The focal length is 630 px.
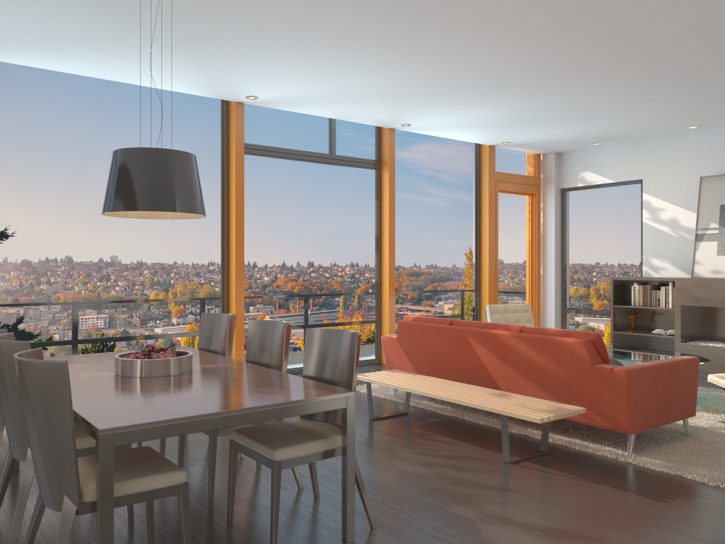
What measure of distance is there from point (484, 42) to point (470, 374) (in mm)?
2748

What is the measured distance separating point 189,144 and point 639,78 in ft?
15.4

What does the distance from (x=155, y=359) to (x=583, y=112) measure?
603 cm

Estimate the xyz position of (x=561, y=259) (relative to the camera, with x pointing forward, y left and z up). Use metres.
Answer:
(10.22, -3.24, 0.11)

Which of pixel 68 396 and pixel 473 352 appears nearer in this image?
pixel 68 396

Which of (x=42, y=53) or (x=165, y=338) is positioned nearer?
(x=42, y=53)

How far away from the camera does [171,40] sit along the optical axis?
5.09m

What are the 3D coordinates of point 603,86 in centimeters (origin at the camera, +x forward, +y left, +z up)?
(642, -246, 184)

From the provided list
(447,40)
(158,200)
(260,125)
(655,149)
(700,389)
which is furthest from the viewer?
(655,149)

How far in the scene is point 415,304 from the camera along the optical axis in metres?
8.88

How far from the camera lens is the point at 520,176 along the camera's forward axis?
9960 millimetres

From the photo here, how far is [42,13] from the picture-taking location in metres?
4.56

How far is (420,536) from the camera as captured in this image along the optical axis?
10.0 ft

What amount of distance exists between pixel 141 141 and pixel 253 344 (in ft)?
11.5

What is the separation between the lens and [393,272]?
8381 millimetres

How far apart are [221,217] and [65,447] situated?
4.96 metres

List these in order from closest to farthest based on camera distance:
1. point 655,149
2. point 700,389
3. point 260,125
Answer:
point 700,389
point 260,125
point 655,149

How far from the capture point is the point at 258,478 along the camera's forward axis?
12.7 ft

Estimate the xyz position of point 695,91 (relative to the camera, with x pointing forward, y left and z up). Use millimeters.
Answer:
(6569, -3486, 1835)

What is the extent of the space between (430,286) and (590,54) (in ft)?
14.2

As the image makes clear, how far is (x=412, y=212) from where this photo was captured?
8845 millimetres

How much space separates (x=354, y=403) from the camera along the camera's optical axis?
3.01 meters
